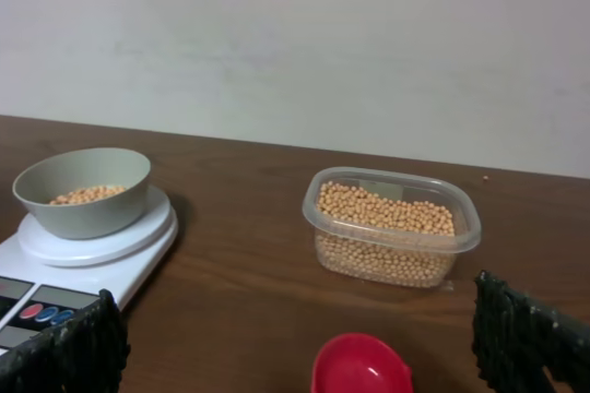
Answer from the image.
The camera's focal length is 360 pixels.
Operator: Figure out the distance from the fingertips to the scale at (8, 295). A rough figure will do.
Robot: Approx. 306 millimetres
